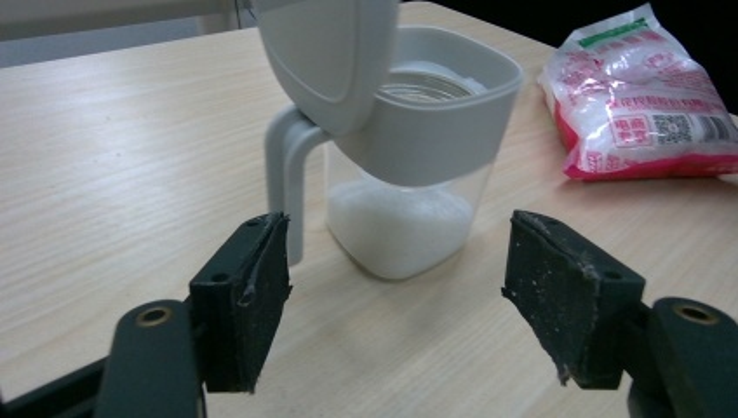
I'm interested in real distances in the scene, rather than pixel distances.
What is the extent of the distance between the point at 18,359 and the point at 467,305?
201 millimetres

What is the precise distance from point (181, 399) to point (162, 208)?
20.9 cm

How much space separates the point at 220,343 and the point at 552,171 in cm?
27.6

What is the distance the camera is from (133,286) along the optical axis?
7.43 inches

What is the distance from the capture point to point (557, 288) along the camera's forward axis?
0.080 meters

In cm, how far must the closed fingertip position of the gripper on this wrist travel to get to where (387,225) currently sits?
6.1

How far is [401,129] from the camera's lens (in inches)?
5.40

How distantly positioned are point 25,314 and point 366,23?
0.664 feet

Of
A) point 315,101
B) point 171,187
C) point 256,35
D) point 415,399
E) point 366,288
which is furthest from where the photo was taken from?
point 256,35

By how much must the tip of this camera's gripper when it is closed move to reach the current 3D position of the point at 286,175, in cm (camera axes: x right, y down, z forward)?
(-4.1, -2.0, 3.0)

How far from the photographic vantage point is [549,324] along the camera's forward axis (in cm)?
8.3

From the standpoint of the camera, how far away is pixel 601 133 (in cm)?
25.9

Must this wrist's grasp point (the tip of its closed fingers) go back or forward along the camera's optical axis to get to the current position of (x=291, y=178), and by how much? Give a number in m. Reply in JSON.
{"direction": "forward", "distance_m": 0.031}

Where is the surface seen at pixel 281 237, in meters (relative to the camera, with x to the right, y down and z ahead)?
(-0.022, 0.007, 0.094)

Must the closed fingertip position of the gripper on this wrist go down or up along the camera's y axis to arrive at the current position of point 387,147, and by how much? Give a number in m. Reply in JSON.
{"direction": "up", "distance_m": 0.031}

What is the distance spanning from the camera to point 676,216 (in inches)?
10.05

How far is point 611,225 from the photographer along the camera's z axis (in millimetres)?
244

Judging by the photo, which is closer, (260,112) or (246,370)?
(246,370)

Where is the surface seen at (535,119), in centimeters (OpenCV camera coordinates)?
(15.1, -8.2, 34.2)

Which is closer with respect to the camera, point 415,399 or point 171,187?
point 415,399

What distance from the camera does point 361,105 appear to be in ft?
0.365

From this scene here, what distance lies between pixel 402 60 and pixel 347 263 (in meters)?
0.111

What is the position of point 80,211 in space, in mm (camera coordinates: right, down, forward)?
(-171, 1, 223)

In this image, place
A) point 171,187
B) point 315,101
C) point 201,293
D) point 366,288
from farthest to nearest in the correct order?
point 171,187 → point 366,288 → point 315,101 → point 201,293

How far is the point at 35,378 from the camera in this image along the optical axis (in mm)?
153

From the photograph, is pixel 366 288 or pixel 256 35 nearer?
pixel 366 288

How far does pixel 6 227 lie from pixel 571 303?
27.8 centimetres
